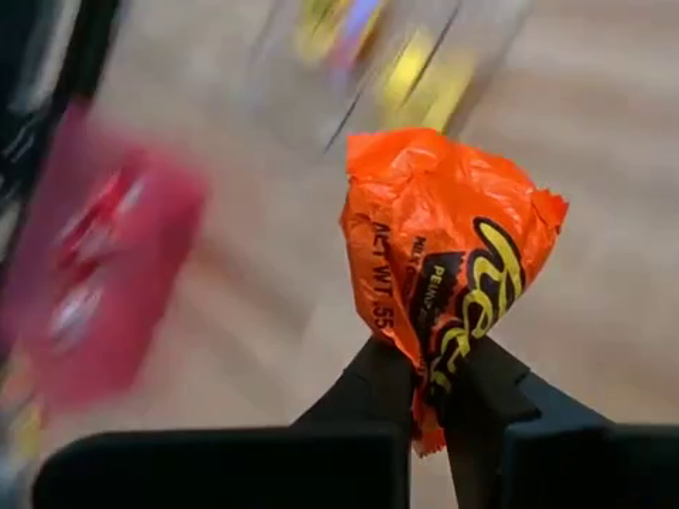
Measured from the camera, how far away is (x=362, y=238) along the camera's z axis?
0.086m

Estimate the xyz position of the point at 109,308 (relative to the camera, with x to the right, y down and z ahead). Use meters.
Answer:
(-0.199, 0.048, 0.422)

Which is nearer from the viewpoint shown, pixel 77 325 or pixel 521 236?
pixel 521 236

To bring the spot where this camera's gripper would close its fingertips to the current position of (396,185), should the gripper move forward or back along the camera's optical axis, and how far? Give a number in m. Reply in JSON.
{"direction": "back", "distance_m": 0.020}

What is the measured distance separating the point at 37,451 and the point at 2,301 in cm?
19.0

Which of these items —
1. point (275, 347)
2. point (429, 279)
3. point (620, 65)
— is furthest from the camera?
point (275, 347)

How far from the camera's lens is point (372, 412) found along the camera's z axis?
62mm

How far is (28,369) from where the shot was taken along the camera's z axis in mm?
487

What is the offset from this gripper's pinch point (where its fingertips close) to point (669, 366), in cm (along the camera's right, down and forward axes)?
(13.7, 3.6, 9.7)

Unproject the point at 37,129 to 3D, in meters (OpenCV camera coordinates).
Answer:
(-0.375, -0.157, 0.613)

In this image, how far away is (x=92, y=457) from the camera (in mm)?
37

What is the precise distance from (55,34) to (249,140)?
48.2 cm

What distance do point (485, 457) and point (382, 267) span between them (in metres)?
0.036

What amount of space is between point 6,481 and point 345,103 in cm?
63.8

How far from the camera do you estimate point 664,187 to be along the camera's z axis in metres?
0.214

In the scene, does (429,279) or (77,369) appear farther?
(77,369)

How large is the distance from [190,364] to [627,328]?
35.4 centimetres

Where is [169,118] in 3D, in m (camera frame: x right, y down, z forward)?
(-0.175, -0.142, 0.497)

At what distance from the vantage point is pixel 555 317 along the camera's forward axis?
0.240 meters

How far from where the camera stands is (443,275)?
8.2cm

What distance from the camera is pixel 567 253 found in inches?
9.43

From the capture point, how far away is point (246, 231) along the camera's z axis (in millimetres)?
402

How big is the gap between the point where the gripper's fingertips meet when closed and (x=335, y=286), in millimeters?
230

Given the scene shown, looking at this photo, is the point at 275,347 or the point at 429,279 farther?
the point at 275,347

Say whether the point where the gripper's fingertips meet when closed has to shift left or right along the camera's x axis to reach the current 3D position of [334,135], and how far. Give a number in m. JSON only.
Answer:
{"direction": "left", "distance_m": 0.025}

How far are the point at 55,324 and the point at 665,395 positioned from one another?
0.550 m

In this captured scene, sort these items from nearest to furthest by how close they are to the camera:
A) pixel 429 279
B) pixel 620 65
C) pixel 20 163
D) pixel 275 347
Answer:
pixel 429 279 < pixel 620 65 < pixel 275 347 < pixel 20 163
